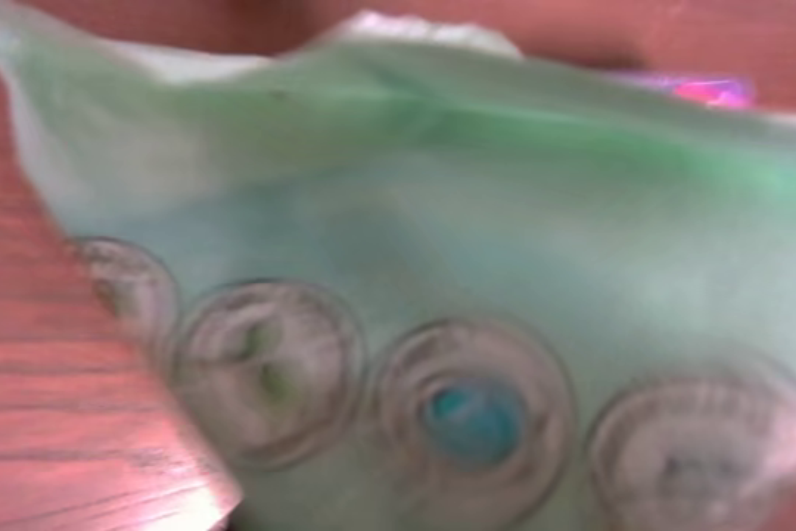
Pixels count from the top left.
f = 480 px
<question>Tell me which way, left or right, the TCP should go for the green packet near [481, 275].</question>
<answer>Right for the green packet near [481, 275].</answer>
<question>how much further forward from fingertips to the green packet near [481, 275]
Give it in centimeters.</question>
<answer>Estimated 10.9 centimeters.</answer>
